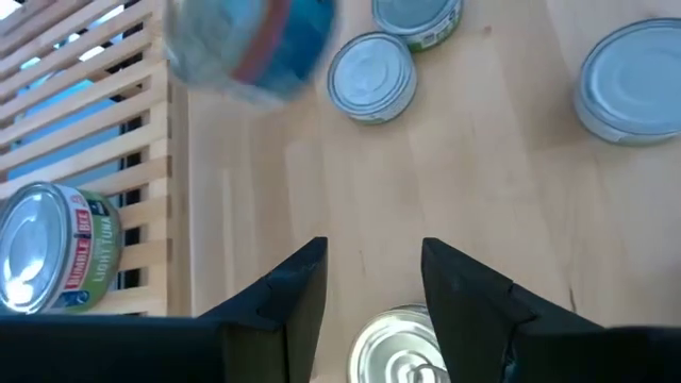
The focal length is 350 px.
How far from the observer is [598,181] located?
264mm

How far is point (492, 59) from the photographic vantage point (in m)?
0.313

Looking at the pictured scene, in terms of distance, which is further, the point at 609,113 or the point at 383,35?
the point at 383,35

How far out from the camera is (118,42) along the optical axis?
0.884ft

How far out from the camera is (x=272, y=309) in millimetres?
62

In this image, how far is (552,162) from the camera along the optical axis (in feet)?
0.914

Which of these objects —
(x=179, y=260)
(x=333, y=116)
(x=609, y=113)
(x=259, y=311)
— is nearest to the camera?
(x=259, y=311)

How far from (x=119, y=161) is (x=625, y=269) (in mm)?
371

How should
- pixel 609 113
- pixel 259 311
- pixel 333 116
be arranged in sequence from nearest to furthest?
1. pixel 259 311
2. pixel 609 113
3. pixel 333 116

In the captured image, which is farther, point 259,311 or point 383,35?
point 383,35

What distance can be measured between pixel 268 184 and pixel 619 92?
32.3 centimetres

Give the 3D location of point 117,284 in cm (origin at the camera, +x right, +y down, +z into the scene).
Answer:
(-14.9, 5.9, 22.6)

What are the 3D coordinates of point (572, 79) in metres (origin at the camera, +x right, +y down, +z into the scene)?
(0.191, -0.096, 0.283)

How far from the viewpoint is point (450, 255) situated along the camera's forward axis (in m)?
0.089

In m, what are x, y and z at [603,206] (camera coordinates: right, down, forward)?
(0.198, 0.009, 0.260)

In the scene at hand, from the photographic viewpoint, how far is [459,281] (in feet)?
0.254

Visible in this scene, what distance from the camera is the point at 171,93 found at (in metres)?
0.235

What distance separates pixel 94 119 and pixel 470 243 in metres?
0.316

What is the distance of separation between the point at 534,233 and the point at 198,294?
1.169 feet

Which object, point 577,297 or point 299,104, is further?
point 299,104

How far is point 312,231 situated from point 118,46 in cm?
22.8

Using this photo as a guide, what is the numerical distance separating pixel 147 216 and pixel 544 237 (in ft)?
0.958

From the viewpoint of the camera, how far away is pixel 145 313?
21.2cm
